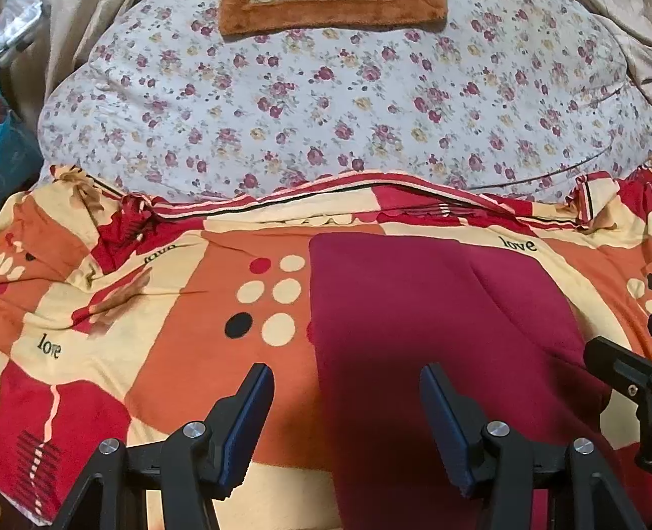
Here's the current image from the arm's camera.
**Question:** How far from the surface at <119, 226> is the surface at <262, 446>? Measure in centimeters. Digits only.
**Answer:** 44

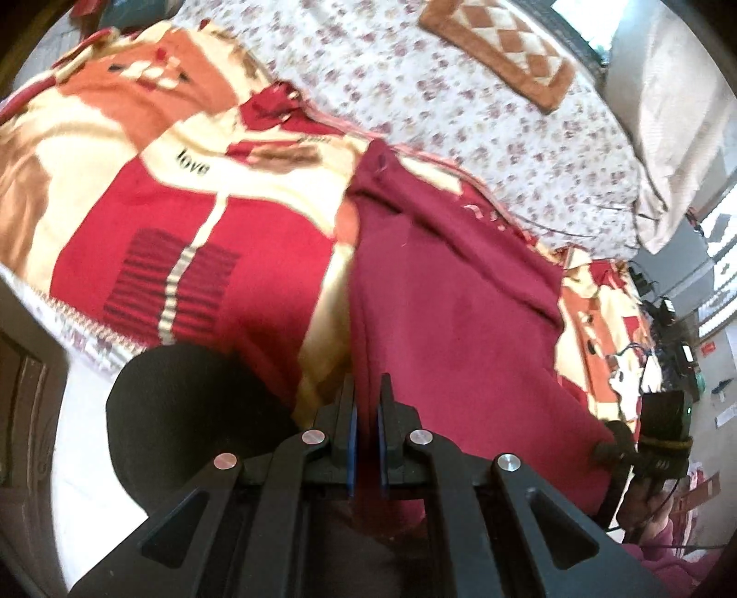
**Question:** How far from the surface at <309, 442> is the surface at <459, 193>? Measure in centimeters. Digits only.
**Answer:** 60

